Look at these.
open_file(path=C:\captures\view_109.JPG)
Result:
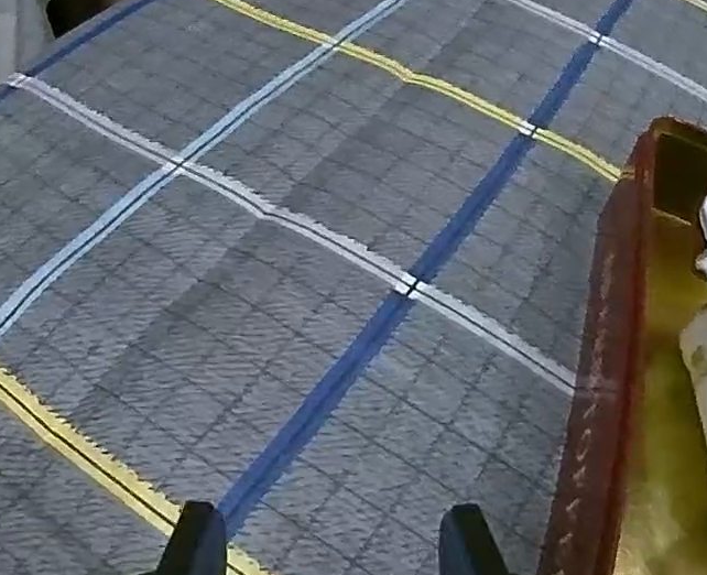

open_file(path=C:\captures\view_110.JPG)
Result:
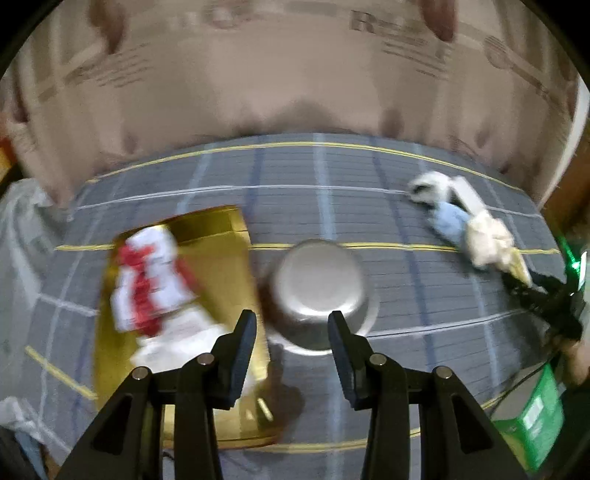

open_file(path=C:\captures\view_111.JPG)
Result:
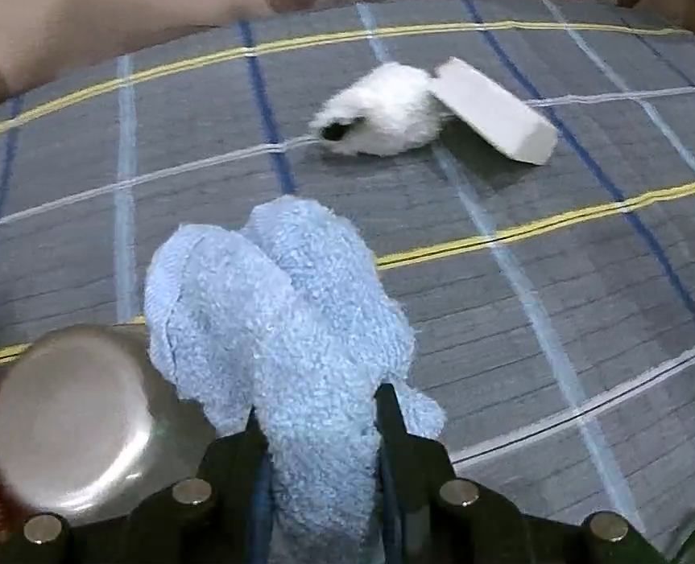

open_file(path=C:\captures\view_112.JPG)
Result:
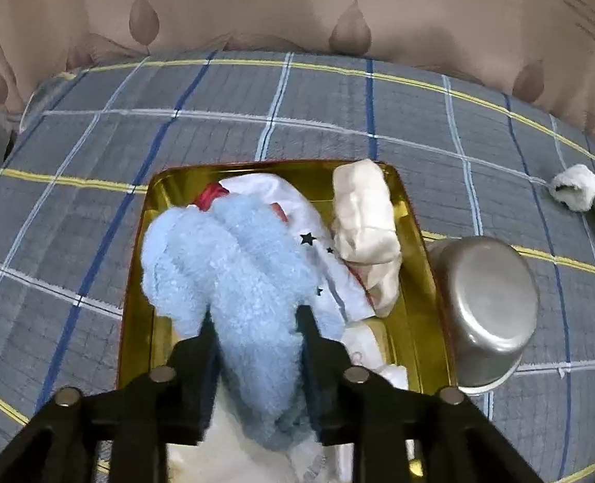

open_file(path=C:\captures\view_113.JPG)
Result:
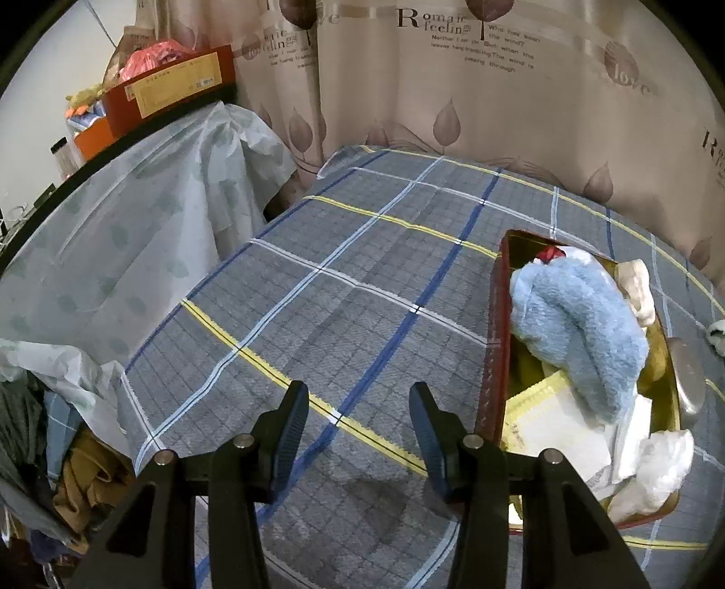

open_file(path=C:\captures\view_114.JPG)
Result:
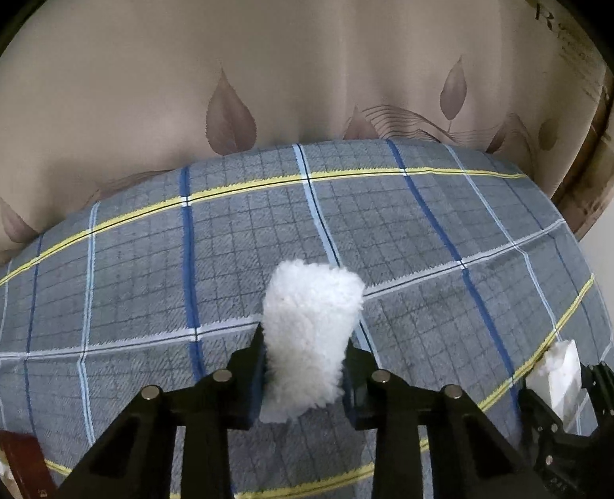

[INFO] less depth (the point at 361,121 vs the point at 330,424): point at 330,424
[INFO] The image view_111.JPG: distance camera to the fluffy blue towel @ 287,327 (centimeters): 11.4
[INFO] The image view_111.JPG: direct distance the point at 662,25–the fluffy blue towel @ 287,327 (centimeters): 61.5
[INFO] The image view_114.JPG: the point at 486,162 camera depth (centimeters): 28.1
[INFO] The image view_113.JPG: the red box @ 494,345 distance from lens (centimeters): 17.8
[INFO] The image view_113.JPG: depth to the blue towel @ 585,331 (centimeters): 11.3
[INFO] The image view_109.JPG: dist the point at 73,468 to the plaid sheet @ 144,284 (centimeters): 6.8
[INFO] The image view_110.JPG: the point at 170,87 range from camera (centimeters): 28.2
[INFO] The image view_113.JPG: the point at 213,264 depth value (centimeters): 61.5
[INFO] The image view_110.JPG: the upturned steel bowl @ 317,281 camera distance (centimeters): 19.8
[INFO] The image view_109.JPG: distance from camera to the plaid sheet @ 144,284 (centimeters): 22.0
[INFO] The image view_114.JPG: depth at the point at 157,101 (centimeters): 14.4
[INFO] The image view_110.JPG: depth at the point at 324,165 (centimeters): 35.4
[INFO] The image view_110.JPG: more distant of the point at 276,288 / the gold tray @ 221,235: gold tray @ 221,235
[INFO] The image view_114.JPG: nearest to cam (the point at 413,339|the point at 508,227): point at 413,339
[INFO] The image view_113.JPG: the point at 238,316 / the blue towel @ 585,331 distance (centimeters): 26.5
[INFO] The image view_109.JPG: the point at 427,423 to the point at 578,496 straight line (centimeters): 5.2
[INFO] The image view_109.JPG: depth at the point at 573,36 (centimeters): 34.2
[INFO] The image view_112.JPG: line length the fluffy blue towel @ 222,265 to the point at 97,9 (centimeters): 47.4
